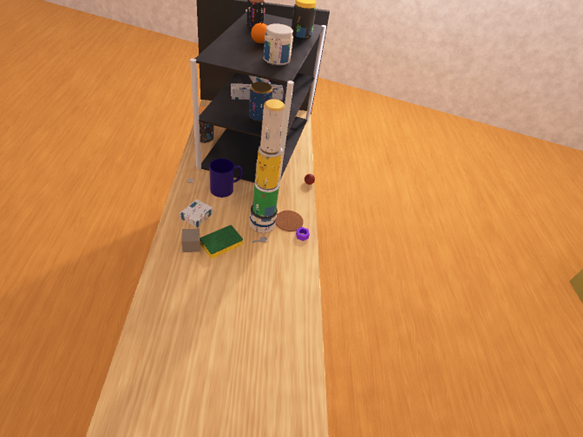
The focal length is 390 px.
which one is more distant the coaster near x=289, y=220 or the can near x=268, y=168 Answer: The coaster.
How much depth separates the mug near x=224, y=180 from the surface at x=241, y=159? Answer: About 0.20 m.
Depth estimate for the surface at x=237, y=178, please. Answer: About 1.42 m.
How much distance separates the camera from the jar near x=278, y=44? Answer: About 1.14 m.
Could you check if the surface at x=308, y=289 is closer to the camera than 0.61 m? Reply YES or NO. Answer: NO.
Out of the surface at x=363, y=155 and the surface at x=182, y=239, which one is the farther away? Answer: The surface at x=363, y=155.
Estimate depth: the surface at x=202, y=213. Answer: About 1.24 m.
Please report the distance between the lens and the surface at x=240, y=238. Answer: About 1.19 m.
